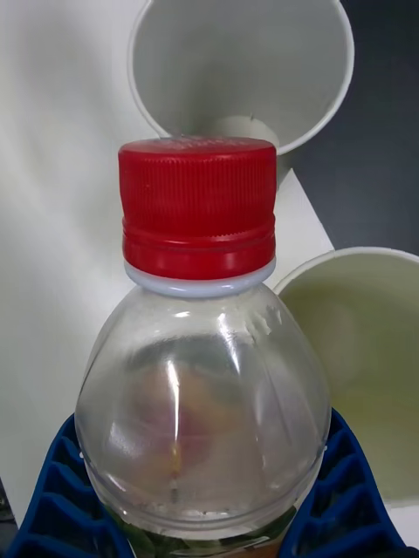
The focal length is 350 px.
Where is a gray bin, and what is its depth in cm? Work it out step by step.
Pixel: (336, 97)
Edges: (132, 91), (346, 91)
Apparent span = 346 − 132 = 214 px
Real span ≈ 19.5 cm
Depth = focal length × real span / apparent span = 350 × 19.5 / 214 = 31.9 cm
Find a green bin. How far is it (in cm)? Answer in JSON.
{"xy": [376, 349], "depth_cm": 47.5}
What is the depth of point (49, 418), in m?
0.52
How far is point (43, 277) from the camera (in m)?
0.54
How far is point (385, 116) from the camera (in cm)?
54.6
